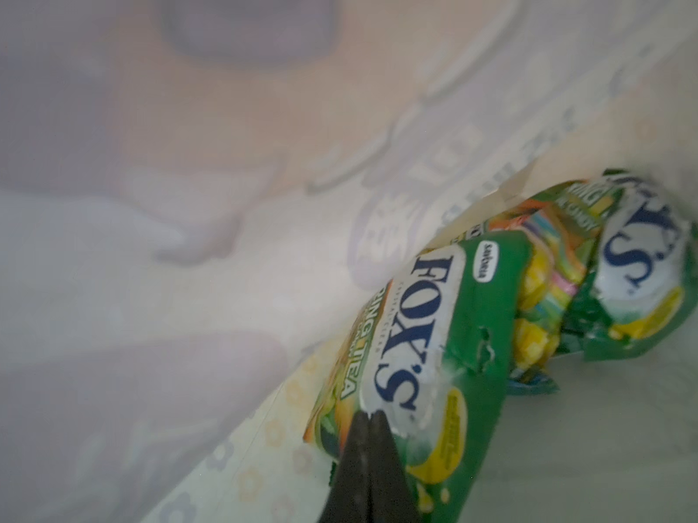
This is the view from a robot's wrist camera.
Which is nearer in depth, the point at (530, 271) or the point at (565, 204)? Answer in a sentence. -> The point at (530, 271) is the nearer one.
Range to the point at (532, 316), in cm? Answer in a sentence. -> I'd estimate 12.6 cm.
Where along the depth axis is the point at (471, 270), counting from the camera, in cm? Answer in a sentence. -> It's about 12.1 cm away.
What's the depth of the point at (422, 502) in this frame, in cm? Answer in a sentence. -> The depth is 8.8 cm.
Estimate depth: the point at (561, 200). Measure in cm. Tell me briefly. -> Looks like 15.0 cm.
The point at (422, 502) and the point at (561, 200): distance, in cm? Answer in a sentence. -> It's about 14.8 cm.
Checking: how far is the point at (487, 249) from my camera right now, in cm? Answer in a sentence. -> It's about 12.4 cm away.
